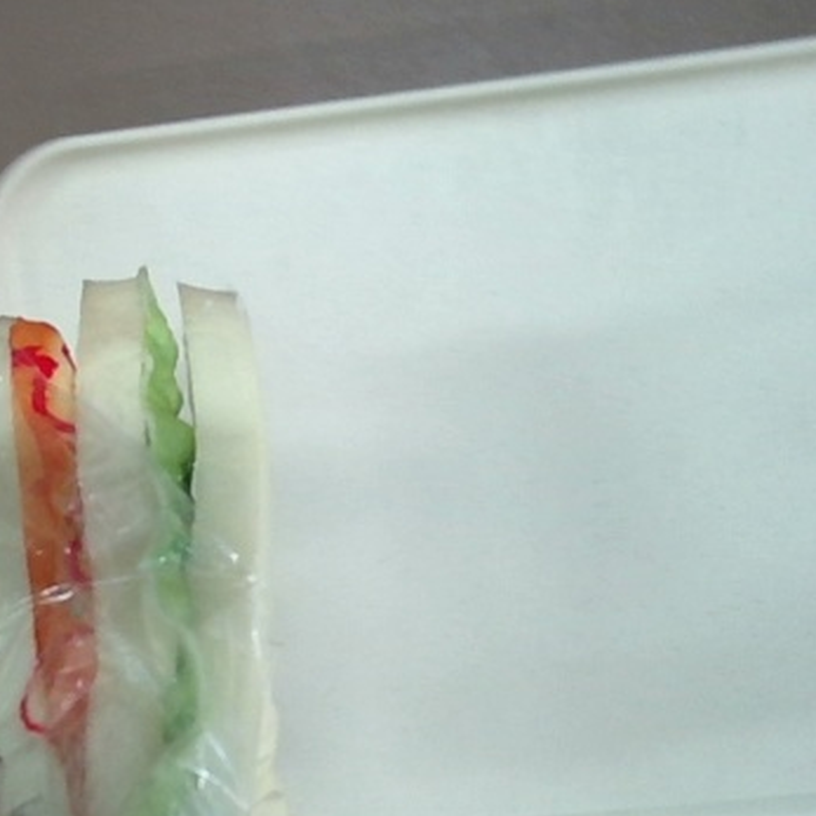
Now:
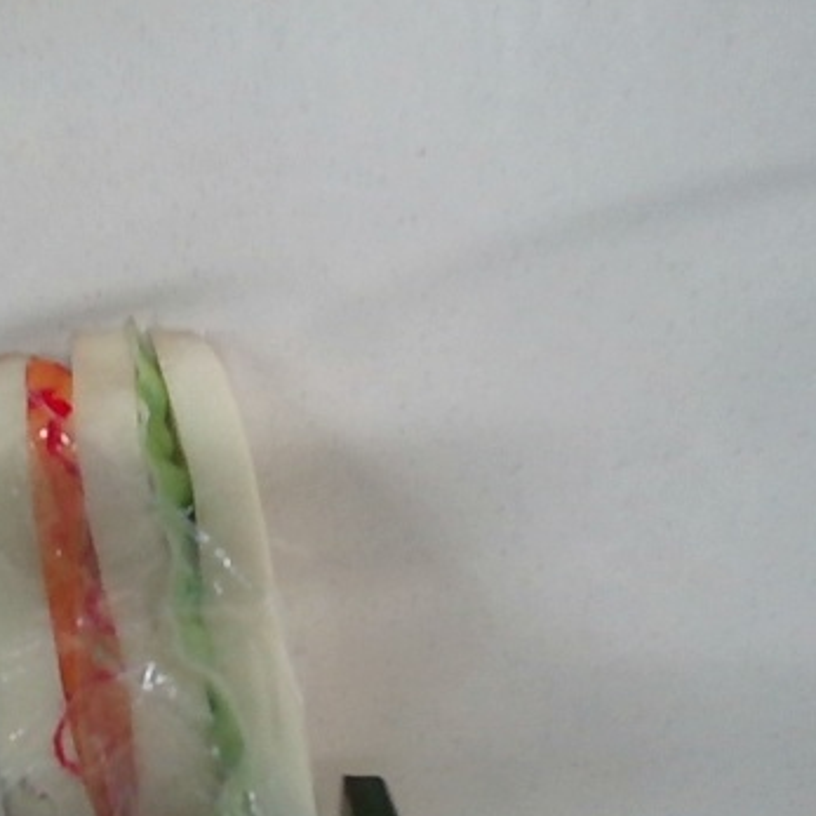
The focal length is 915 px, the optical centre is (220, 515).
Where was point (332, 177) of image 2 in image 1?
[441, 302]
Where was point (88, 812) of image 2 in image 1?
moved
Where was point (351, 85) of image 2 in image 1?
[457, 250]
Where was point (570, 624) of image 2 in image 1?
[561, 579]
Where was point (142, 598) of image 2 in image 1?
moved
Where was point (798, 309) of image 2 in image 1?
[702, 397]
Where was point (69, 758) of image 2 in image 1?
moved
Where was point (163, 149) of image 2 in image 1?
[340, 277]
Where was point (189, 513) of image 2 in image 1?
moved
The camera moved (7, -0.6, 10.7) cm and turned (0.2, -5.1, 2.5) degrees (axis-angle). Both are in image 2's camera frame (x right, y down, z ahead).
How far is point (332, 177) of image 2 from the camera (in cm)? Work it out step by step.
Same point in image 1: (441, 302)
Lens distortion: small
Without the rotation = (441, 302) rotated by (-0.2, 5.1, -2.5) degrees = (519, 288)
Parallax in x = 519 − 332 = 187 px
Pixels from centre = 519 − 220 = 299 px
Depth = (focal length × move right − pixels from centre × move ahead) ÷ parallax = (915 × 7 − 299 × 10.7) ÷ 187 = (6405 − 3199.3) ÷ 187 = 3205.7 ÷ 187 = 17.1 cm
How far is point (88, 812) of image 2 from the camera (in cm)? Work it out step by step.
Same point in image 1: it moved, so can't triangulate
Estimated depth ≈ 13.4 cm
